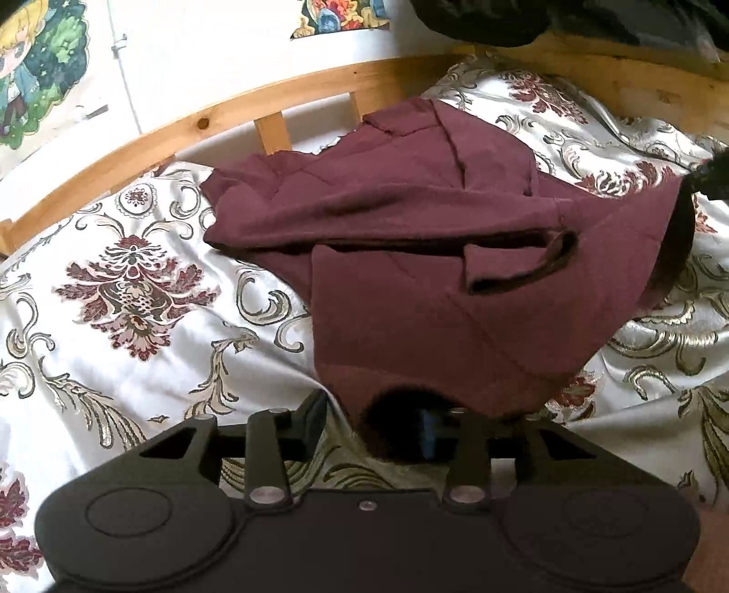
please estimate depth for point [463, 34]
Answer in centimetres. Around 39.1 cm.
From the camera's point of view, is point [623, 116] more than 20 cm away? yes
In this image, is point [613, 118] over 30 cm away from the camera? yes
